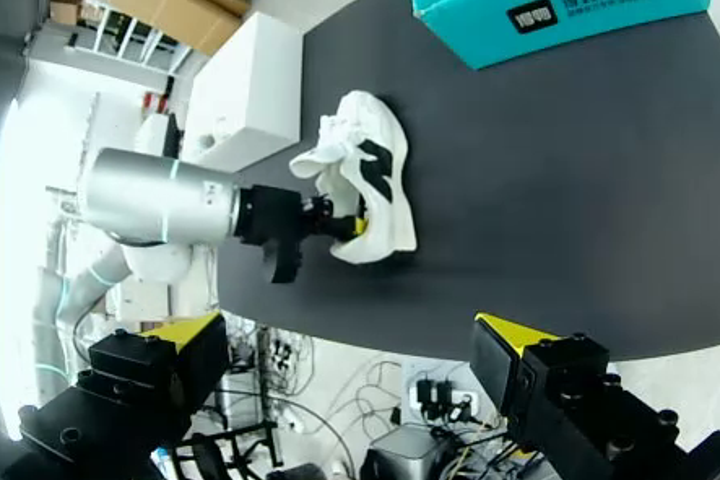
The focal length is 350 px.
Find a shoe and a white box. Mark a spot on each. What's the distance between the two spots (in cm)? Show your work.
Shoe: at (358, 157), depth ≈ 46.9 cm
White box: at (242, 114), depth ≈ 64.1 cm
Gap in the image plane ≈ 24.8 cm
Depth gap = 64.1 − 46.9 = 17.2 cm
Total distance = √(gap in the image plane² + depth gap²) = √(24.8² + 17.2²) = 30.2 cm
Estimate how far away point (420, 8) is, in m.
0.359
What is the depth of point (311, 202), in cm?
42.0
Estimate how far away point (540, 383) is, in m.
0.078
